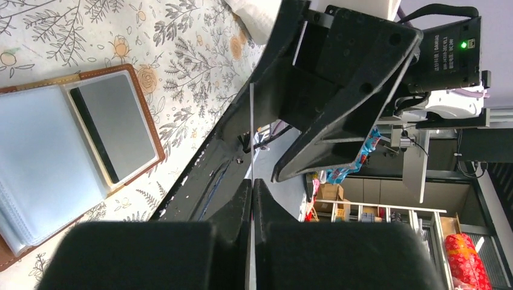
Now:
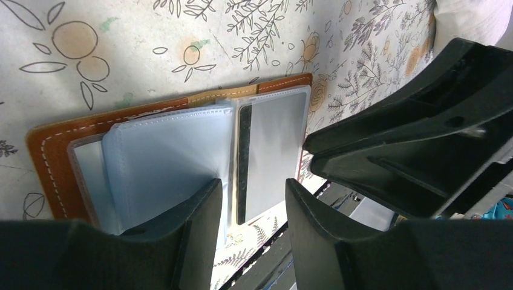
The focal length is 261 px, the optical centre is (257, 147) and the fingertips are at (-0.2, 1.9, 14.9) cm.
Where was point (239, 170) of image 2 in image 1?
[92, 139]
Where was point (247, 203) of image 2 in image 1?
[114, 165]
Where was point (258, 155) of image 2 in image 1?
[104, 124]
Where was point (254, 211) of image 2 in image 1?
[125, 170]
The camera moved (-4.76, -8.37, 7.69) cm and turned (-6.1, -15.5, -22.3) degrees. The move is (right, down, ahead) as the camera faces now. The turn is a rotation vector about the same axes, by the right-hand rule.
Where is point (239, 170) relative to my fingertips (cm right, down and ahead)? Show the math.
Same point in image 1: (92, 139)
Lens distortion: small
Without the rotation = (92, 139) rotated by (6.1, 15.5, 22.3) degrees = (193, 70)
Parallax in y = 70 - 170 = -100 px
Pixels from centre = 70 - 147 = -77 px
Depth = (focal length * move down - pixels from centre * move ahead) / parallax = (261 * (-8.37) - (-77) * 7.69) / (-100) = (-2184.57 - (-592.13)) / (-100) = -1592.44 / (-100) = 15.9 cm
Right of the camera = (x - centre x) * depth / focal length = (239 - 257) * 15.9 / 261 = -1.1 cm
Down from the camera = (y - centre y) * depth / focal length = (170 - 147) * 15.9 / 261 = 1.4 cm
From the fingertips = (right, down, depth) - fingertips = (-1.1, 1.4, 15.9) - (-0.2, 1.9, 14.9) = (-0.9, -0.5, 1.0) cm
Between the fingers? maybe
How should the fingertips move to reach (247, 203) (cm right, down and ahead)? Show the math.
Same point in image 1: (114, 165)
Lens distortion: small
Without the rotation = (114, 165) rotated by (6.1, 15.5, 22.3) degrees = (202, 100)
Parallax in y = 100 - 203 = -103 px
Pixels from centre = 100 - 147 = -47 px
Depth = (focal length * move down - pixels from centre * move ahead) / parallax = (261 * (-8.37) - (-47) * 7.69) / (-103) = (-2184.57 - (-361.43)) / (-103) = -1823.14 / (-103) = 17.7 cm
Right of the camera = (x - centre x) * depth / focal length = (247 - 257) * 17.7 / 261 = -0.7 cm
Down from the camera = (y - centre y) * depth / focal length = (203 - 147) * 17.7 / 261 = 3.8 cm
From the fingertips = (right, down, depth) - fingertips = (-0.7, 3.8, 17.7) - (-0.2, 1.9, 14.9) = (-0.5, 1.9, 2.8) cm
Between the fingers? no
